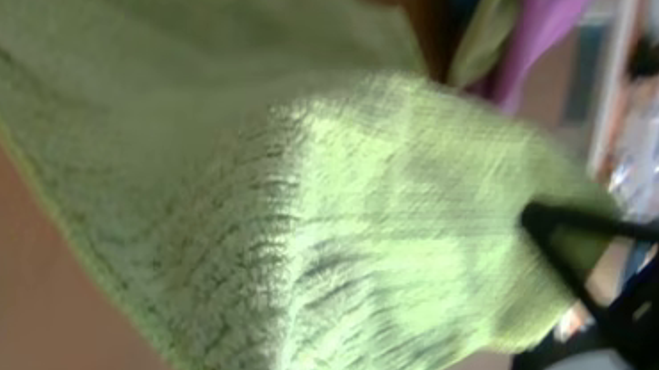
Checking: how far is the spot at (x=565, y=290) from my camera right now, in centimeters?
28.2 cm

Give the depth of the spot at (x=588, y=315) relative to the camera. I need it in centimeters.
26.8 cm

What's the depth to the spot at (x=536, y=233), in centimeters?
28.6 cm

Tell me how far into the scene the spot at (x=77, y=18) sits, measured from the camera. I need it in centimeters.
22.5 cm

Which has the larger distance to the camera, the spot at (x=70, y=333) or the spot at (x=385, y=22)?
The spot at (x=385, y=22)

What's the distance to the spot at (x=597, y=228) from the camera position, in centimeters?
27.4 cm

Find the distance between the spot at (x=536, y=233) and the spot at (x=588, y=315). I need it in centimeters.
4.2 cm

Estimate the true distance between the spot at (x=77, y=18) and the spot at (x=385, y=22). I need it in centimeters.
26.2 cm

